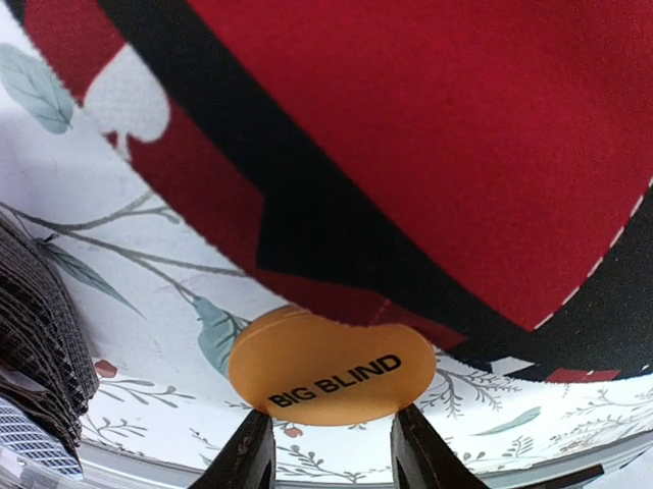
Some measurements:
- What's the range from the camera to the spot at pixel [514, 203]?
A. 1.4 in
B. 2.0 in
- B
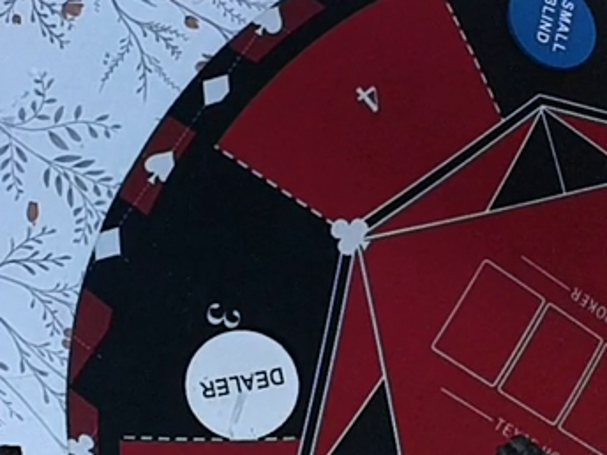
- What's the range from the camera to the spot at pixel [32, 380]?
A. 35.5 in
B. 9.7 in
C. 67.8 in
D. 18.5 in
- B
